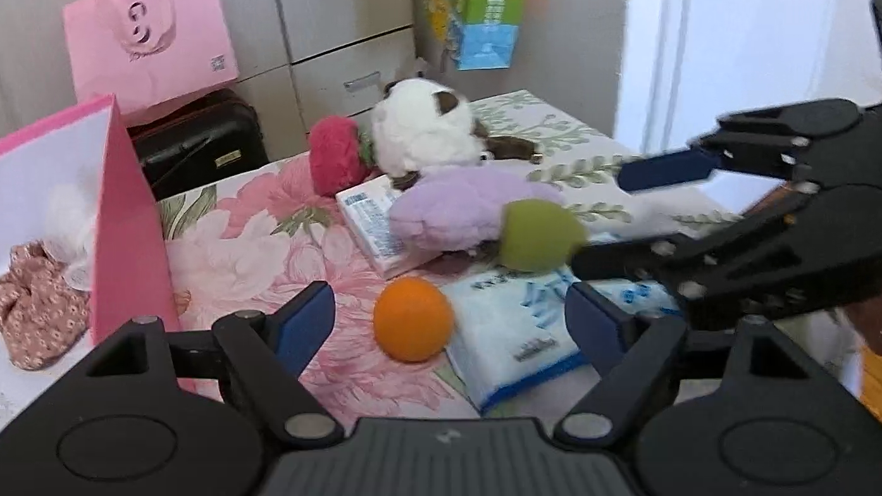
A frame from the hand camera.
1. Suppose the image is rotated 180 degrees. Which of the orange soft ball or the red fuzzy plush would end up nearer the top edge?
the orange soft ball
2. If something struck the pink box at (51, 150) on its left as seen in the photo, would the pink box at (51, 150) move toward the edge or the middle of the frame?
the middle
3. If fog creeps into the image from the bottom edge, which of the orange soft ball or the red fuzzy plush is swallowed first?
the orange soft ball
